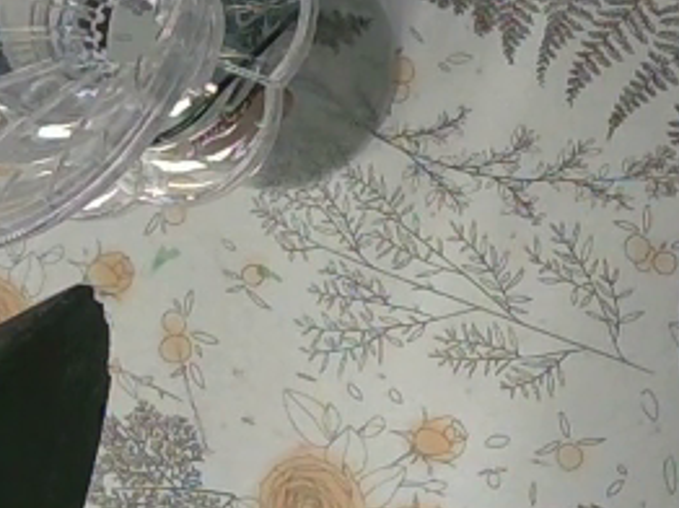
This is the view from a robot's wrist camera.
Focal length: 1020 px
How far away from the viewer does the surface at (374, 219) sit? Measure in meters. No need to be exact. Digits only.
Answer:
0.37
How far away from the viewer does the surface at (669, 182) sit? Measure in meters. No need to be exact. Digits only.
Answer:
0.34
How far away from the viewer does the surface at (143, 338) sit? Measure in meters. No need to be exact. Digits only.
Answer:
0.40
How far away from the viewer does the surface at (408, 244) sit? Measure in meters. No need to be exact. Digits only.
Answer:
0.37
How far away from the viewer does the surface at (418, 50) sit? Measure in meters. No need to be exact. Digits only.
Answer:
0.36
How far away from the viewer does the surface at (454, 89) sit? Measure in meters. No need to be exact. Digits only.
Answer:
0.36
